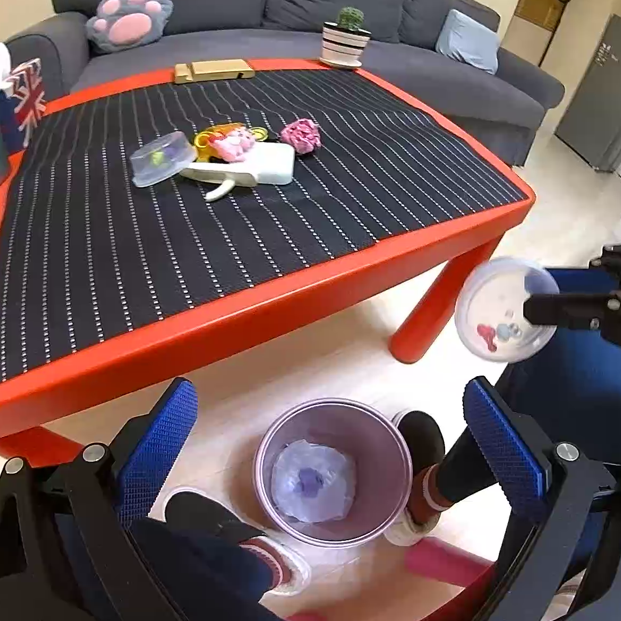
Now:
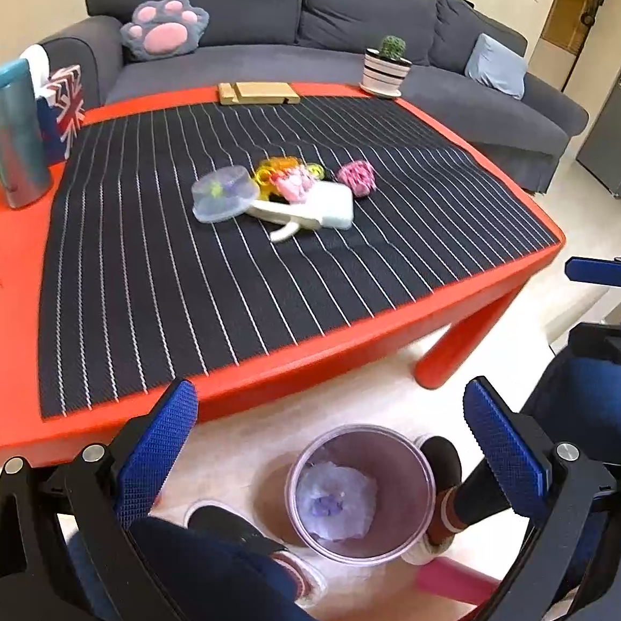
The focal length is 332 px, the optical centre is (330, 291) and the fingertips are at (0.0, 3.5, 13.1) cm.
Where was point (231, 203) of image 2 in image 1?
[168, 167]
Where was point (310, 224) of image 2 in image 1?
[246, 181]
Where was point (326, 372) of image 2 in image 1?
[259, 327]
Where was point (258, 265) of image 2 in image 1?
[192, 223]
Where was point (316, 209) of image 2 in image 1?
[254, 166]
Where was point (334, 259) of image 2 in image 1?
[271, 214]
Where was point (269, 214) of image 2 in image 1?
[206, 174]
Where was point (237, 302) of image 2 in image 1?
[168, 261]
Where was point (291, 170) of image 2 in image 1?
[231, 132]
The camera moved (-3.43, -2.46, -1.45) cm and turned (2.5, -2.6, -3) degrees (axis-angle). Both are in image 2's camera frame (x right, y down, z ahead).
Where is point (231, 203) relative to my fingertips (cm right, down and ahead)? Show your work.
In image 1: (168, 167)
Lens distortion: too large to triangulate
Depth by eye ≈ 24.9 cm
Right of the camera ≈ -7.8 cm
Down from the camera ≈ -7.0 cm
Offset = (right, down, depth) - fingertips = (-7.8, -7.0, 24.9) - (0.0, 3.5, 13.1) = (-7.8, -10.5, 11.8) cm
Would closing now pinch that exact spot? no
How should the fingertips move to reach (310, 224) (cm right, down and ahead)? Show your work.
In image 1: (246, 181)
Lens distortion: too large to triangulate
Depth by eye ≈ 26.8 cm
Right of the camera = (x - centre x) · depth / focal length = (310 - 330) · 26.8 / 332 = -1.6 cm
Down from the camera = (y - centre y) · depth / focal length = (224 - 291) · 26.8 / 332 = -5.4 cm
Offset = (right, down, depth) - fingertips = (-1.6, -5.4, 26.8) - (0.0, 3.5, 13.1) = (-1.6, -8.9, 13.7) cm
Would closing now pinch that exact spot? no
